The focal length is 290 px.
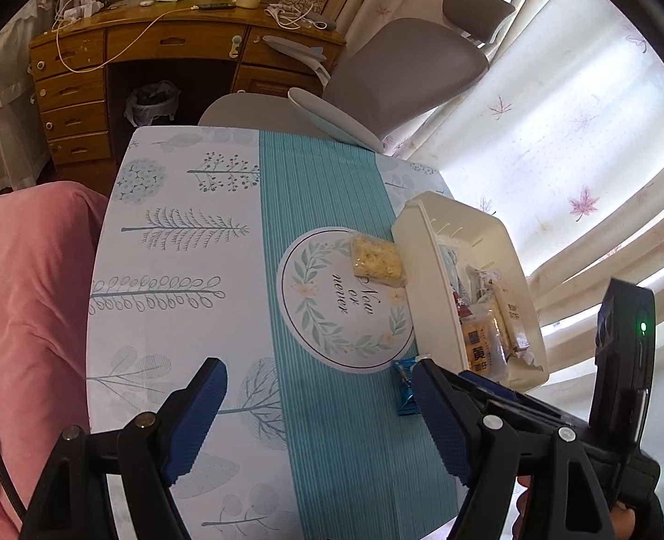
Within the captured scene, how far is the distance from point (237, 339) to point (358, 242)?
201 mm

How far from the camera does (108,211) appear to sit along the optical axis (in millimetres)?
278

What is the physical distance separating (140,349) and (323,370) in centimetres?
20.0

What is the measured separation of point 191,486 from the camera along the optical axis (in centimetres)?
19.0

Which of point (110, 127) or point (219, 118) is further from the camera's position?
point (110, 127)

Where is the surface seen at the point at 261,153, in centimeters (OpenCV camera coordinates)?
(-11.1, -18.9, 42.5)

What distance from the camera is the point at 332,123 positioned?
1.525ft

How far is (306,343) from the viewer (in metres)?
0.313

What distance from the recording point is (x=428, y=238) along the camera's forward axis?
1.199ft

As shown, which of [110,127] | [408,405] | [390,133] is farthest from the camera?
[110,127]

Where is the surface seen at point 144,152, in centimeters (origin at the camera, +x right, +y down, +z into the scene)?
(-27.7, -18.2, 33.7)

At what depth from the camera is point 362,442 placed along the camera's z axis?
0.283m

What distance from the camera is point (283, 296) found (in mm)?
329

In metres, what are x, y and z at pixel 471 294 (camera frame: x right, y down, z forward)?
(0.254, 0.041, 0.474)

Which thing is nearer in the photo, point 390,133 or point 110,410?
point 110,410

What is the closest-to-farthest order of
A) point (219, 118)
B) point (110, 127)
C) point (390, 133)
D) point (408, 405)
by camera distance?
1. point (408, 405)
2. point (390, 133)
3. point (219, 118)
4. point (110, 127)

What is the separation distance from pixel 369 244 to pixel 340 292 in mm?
78

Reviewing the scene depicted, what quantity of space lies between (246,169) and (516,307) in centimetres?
48.8

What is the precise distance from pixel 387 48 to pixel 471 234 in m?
0.610

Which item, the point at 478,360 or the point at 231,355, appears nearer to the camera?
the point at 231,355

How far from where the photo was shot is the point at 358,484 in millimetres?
255

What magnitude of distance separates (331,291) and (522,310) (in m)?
0.360

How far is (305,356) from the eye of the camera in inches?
12.04
